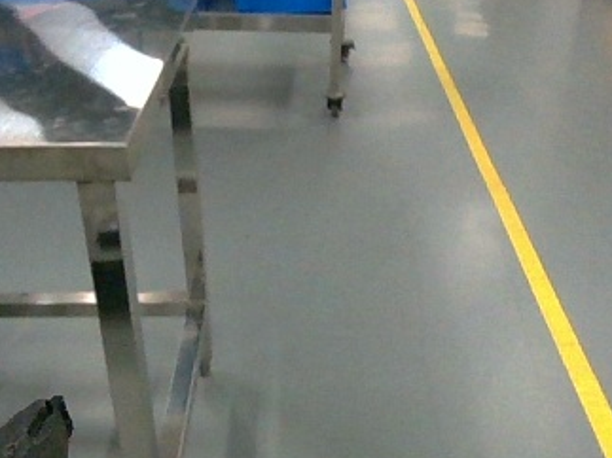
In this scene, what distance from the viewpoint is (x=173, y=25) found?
1117 millimetres

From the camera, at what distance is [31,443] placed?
8.6 centimetres

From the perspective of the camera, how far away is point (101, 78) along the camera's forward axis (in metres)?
0.905

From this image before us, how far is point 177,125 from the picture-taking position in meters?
1.311

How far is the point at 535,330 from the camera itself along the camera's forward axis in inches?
70.23

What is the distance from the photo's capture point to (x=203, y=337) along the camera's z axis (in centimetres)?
149.4

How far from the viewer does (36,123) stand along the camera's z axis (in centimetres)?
76.8

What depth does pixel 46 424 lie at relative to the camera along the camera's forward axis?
0.091 metres
